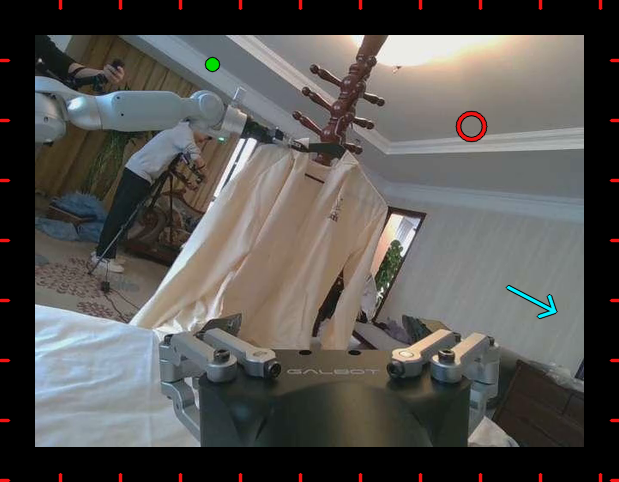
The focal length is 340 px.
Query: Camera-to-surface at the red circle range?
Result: 3.2 meters
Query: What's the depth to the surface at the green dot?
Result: 4.2 meters
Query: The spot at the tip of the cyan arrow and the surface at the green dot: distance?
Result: 4.6 meters
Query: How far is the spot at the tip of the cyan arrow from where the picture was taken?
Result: 3.1 meters
